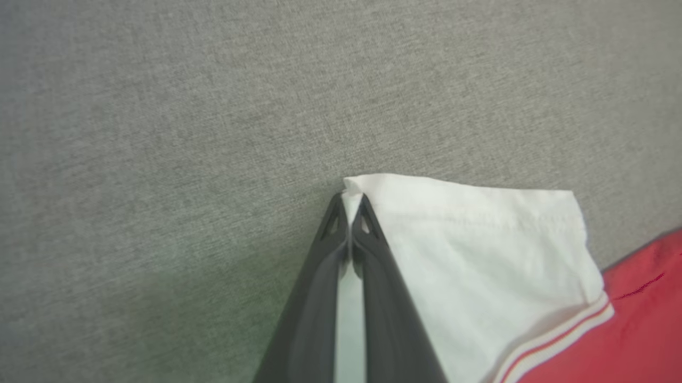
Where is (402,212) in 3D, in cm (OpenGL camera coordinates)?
(2.7, -1.3, -11.2)

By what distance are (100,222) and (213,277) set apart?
0.149 feet

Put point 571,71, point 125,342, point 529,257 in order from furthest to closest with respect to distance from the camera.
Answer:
point 571,71, point 529,257, point 125,342

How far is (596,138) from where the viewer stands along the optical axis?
0.137 metres

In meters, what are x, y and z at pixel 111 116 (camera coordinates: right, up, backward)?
(-0.089, 0.026, -0.096)

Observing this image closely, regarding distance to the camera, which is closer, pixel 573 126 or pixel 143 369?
pixel 143 369

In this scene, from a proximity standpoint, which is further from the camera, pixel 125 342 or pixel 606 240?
pixel 606 240

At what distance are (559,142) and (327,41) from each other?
0.421 ft

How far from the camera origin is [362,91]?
0.115 meters

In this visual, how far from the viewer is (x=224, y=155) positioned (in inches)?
4.00

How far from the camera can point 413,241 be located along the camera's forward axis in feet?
0.367

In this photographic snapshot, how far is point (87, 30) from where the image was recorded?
10.0 cm

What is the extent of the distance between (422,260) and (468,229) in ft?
0.085

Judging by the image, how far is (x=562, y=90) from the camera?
5.36 inches

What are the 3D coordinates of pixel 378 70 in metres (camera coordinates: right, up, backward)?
(0.017, 0.051, -0.118)

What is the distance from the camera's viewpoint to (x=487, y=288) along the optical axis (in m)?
0.115

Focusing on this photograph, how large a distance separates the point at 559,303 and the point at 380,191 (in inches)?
4.05

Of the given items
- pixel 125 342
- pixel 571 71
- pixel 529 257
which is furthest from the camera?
pixel 571 71

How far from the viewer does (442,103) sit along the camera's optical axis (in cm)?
12.1

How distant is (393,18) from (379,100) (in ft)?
0.144

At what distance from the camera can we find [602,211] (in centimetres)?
13.4

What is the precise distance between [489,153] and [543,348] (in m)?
0.095

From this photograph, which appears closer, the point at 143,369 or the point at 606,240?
the point at 143,369
